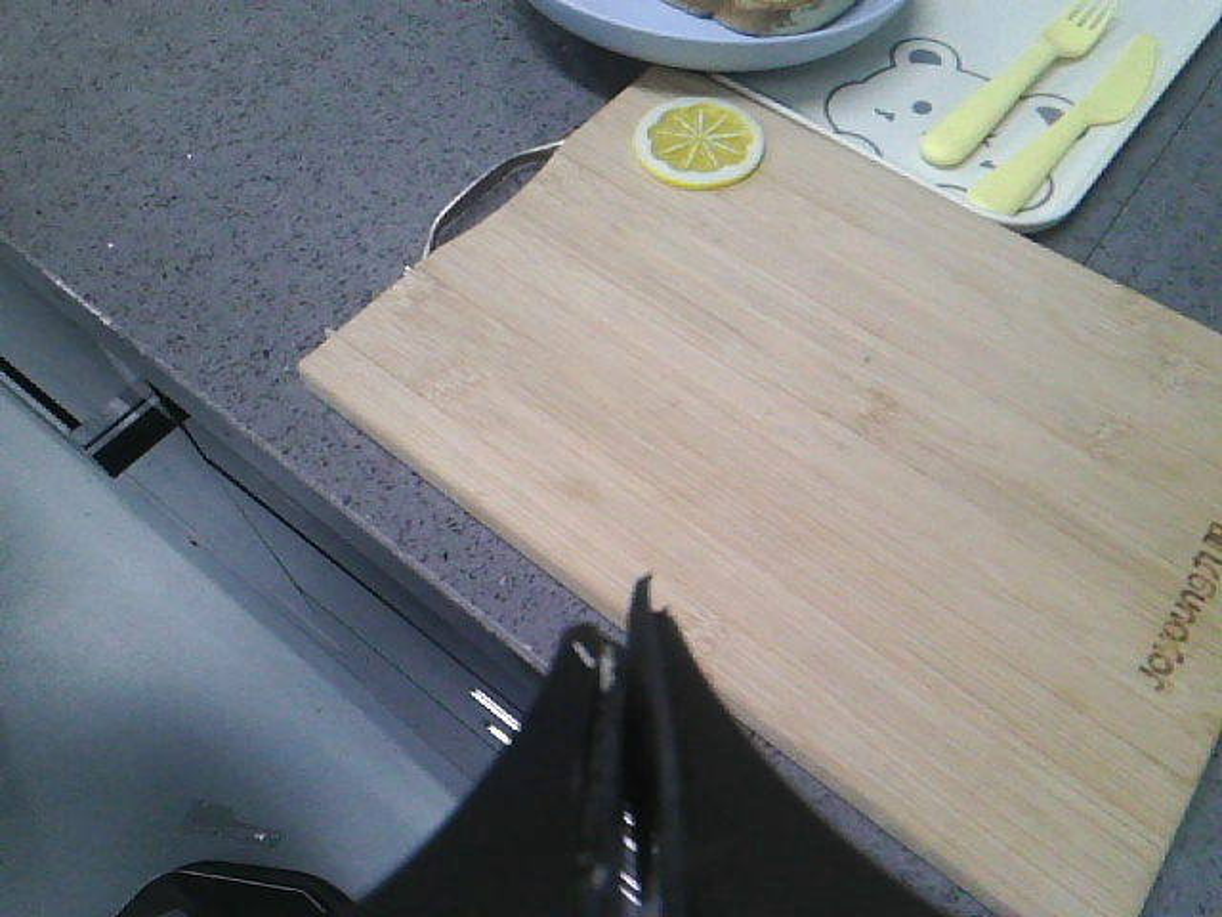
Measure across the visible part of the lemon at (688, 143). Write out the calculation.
True span ≈ 5.7 cm
Endpoints: (634, 143), (762, 143)
Span in pixels = 762 - 634 = 128 px
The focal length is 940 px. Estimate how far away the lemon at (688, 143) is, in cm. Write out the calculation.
Depth = focal length · true span / span in pixels = 940 · 5.7 / 128 = 41.9 cm
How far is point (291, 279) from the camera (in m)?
0.404
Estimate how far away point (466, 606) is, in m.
0.327
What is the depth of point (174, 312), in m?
0.394
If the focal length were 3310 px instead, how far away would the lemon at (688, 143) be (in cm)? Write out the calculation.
Depth = focal length · true span / span in pixels = 3310 · 5.7 / 128 = 147.4 cm
